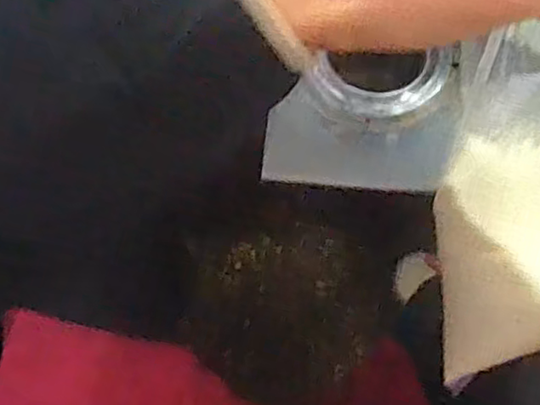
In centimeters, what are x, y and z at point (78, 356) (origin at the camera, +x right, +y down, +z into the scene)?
(-15.3, 12.3, 51.5)

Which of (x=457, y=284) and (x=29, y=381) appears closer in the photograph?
(x=457, y=284)

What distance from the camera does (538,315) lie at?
40.6 centimetres

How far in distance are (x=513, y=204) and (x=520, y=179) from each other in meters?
0.02

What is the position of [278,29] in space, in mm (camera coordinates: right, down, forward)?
(3, -53, 196)

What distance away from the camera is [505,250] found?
41.1 cm

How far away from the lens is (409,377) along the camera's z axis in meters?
0.54

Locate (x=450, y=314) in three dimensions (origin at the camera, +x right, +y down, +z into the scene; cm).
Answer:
(13.1, 8.1, 45.7)

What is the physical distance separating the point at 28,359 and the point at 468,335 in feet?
1.11

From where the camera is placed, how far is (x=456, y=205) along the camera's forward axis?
0.42 meters

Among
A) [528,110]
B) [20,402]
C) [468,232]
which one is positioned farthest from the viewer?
[20,402]

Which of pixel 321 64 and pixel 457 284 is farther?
pixel 321 64

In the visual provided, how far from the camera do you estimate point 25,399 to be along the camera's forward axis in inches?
19.74

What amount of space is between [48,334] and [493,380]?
367 millimetres

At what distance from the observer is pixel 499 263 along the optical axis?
0.42 meters

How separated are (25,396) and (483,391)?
0.37m

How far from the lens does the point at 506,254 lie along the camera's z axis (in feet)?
1.35

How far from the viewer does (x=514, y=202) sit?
16.02 inches

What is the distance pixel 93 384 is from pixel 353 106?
312mm

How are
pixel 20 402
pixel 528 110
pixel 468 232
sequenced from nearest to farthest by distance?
pixel 528 110 < pixel 468 232 < pixel 20 402

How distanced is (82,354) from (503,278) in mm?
328

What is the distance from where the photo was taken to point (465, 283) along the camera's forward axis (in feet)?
1.44

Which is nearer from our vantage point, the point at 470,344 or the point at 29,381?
the point at 470,344
